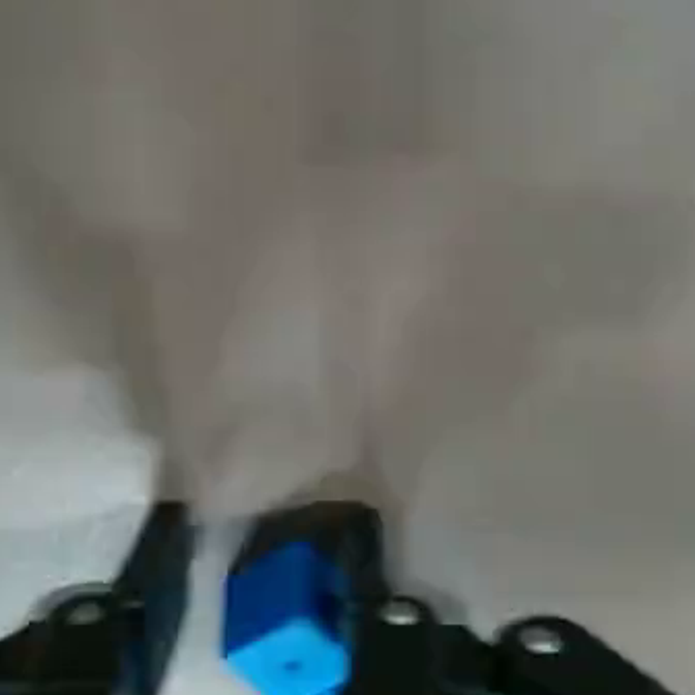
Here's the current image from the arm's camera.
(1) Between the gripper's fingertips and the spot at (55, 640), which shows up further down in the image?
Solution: the spot at (55, 640)
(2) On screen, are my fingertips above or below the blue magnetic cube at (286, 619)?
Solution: above
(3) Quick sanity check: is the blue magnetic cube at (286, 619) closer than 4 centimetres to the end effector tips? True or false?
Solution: true
